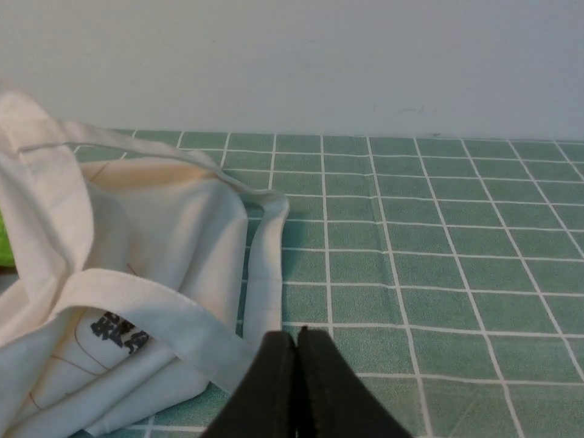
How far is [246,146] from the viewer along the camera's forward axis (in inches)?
20.20

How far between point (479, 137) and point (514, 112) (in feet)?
0.122

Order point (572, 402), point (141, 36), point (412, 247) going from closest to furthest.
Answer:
1. point (572, 402)
2. point (412, 247)
3. point (141, 36)

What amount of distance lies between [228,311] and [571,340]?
0.203 meters

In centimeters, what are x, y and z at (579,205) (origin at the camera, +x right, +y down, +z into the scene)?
(23.1, -1.0, 45.8)

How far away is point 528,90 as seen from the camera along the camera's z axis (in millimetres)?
520

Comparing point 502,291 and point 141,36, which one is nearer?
point 502,291

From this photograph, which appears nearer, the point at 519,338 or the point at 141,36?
the point at 519,338

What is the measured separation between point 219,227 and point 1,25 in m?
0.297

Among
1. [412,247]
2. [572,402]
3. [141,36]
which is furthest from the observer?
[141,36]

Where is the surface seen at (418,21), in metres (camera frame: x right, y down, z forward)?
(0.109, -0.170, 0.484)

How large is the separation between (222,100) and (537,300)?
32.5 cm

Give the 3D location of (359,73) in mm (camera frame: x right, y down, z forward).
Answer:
(62, -133, 511)

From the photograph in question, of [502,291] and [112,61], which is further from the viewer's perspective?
[112,61]

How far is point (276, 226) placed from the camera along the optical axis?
40.2cm

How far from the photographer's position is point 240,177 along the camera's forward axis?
47.0cm

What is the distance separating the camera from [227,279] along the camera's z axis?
33.4 centimetres

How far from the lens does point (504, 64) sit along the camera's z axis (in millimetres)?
505

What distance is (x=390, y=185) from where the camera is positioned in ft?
1.535

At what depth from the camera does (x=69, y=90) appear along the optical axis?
0.518m

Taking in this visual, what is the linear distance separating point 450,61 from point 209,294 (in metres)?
0.324

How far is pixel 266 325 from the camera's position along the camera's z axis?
1.066 ft

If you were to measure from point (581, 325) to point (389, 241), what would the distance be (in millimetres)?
129
